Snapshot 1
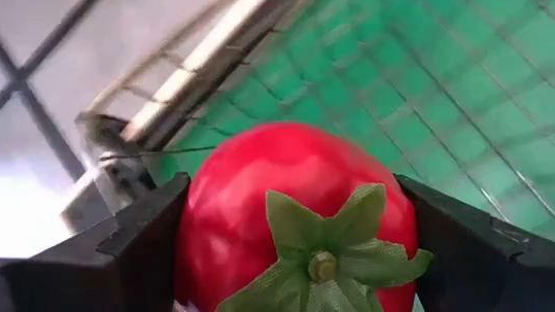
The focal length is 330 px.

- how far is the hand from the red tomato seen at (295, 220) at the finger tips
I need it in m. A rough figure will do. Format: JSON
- {"result_m": 0.04}
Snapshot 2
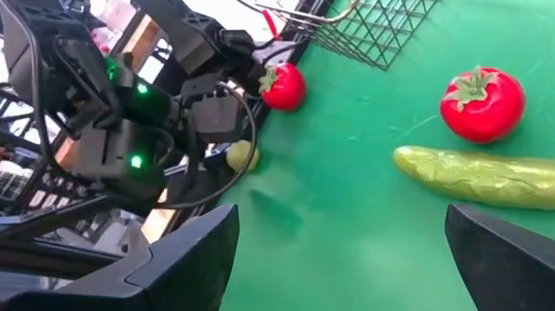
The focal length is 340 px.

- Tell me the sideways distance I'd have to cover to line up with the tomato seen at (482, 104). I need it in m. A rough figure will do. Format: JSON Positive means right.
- {"right_m": 0.13}
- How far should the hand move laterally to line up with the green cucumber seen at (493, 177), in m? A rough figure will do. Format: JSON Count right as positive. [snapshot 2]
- {"right_m": 0.13}
